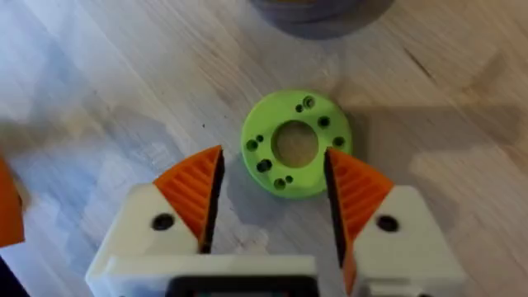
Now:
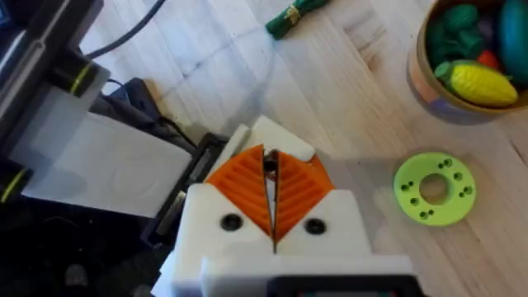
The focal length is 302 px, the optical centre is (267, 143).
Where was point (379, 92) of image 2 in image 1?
[210, 16]
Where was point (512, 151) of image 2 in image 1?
[408, 62]
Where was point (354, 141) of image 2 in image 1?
[191, 96]
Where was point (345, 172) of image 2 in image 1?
[188, 143]
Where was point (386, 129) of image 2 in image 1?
[229, 69]
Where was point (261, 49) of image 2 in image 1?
out of view
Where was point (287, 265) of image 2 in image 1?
on the gripper
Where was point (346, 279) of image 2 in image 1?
on the gripper
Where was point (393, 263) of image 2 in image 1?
on the gripper
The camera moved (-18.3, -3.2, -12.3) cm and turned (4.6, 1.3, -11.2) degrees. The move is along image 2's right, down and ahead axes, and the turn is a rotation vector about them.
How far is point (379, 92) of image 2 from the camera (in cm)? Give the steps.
In image 1: (210, 16)
Lens distortion: small
Corrected for the turn = (210, 16) rotated by (-4.6, -1.3, 11.2) degrees = (228, 34)
Disparity in x = 228 - 379 = -151 px
Pixels from centre = 228 - 267 = -39 px
Depth = (focal length * move right - pixels from centre * move ahead) / disparity = (302 * (-18.3) - (-39) * (-12.3)) / (-151) = (-5526.6 - 479.7) / (-151) = -6006.3 / (-151) = 39.8 cm
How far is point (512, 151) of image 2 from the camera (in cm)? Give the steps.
In image 1: (408, 62)
Lens distortion: small
Corrected for the turn = (408, 62) rotated by (-4.6, -1.3, 11.2) degrees = (408, 115)
Disparity in x = 408 - 512 = -104 px
Pixels from centre = 408 - 267 = 141 px
Depth = (focal length * move right - pixels from centre * move ahead) / disparity = (302 * (-18.3) - 141 * (-12.3)) / (-104) = (-5526.6 - (-1734.3)) / (-104) = -3792.3 / (-104) = 36.5 cm
